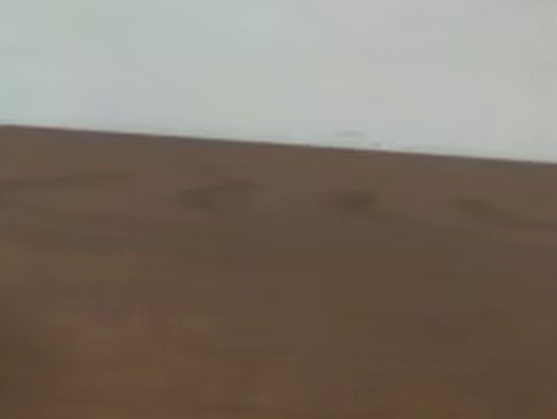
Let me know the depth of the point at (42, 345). about 388 millimetres
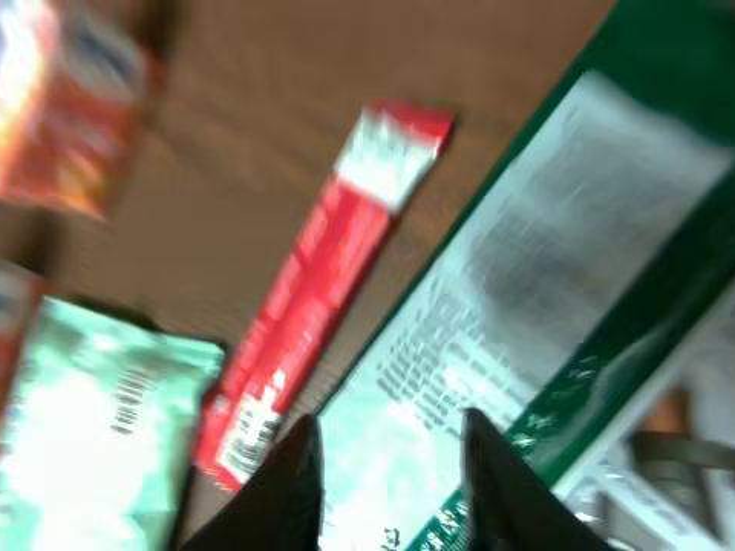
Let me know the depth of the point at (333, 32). about 192 millimetres
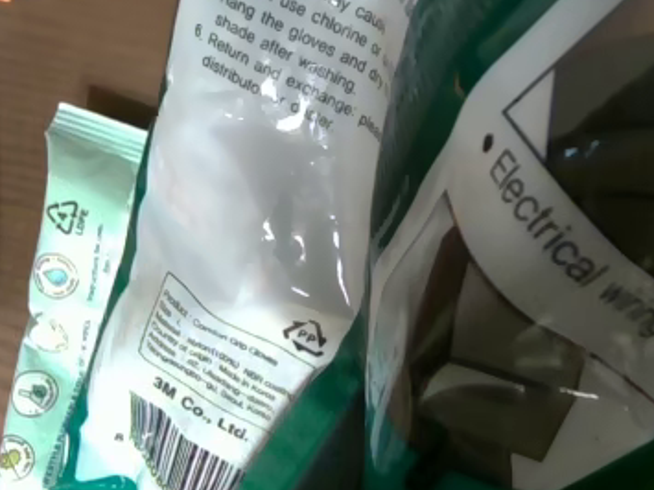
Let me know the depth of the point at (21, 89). about 190 millimetres
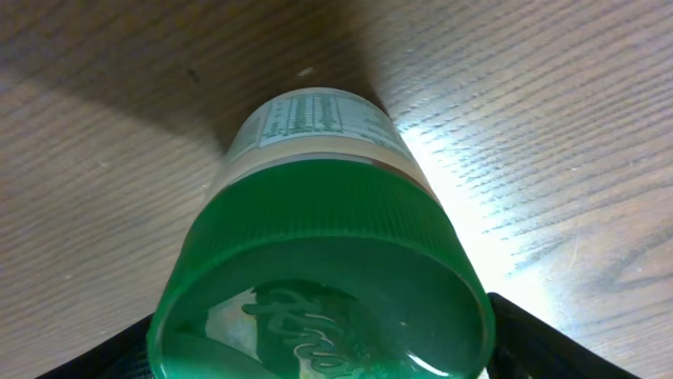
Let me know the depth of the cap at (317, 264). about 59 millimetres
